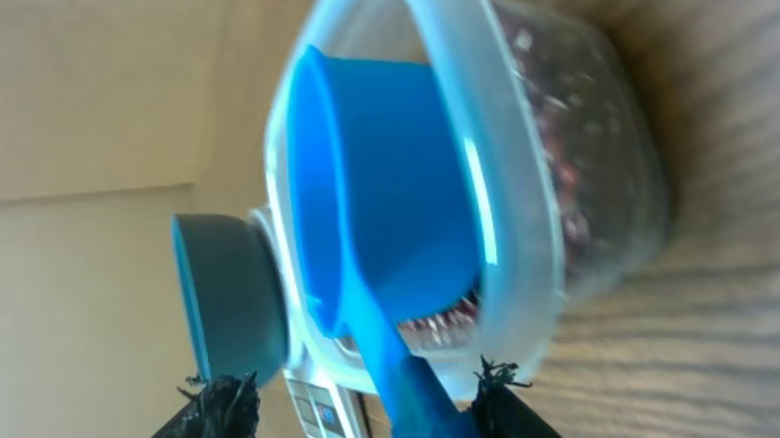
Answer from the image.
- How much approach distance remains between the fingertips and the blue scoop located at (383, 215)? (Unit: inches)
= 1.7
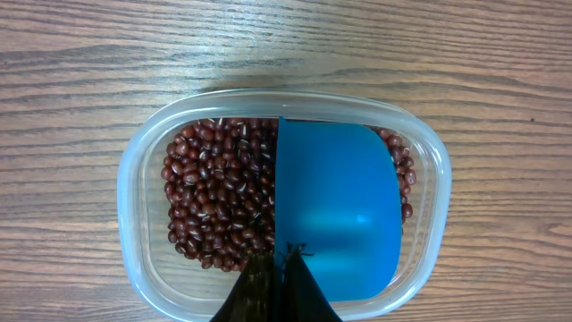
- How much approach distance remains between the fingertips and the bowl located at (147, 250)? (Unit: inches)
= 1.5
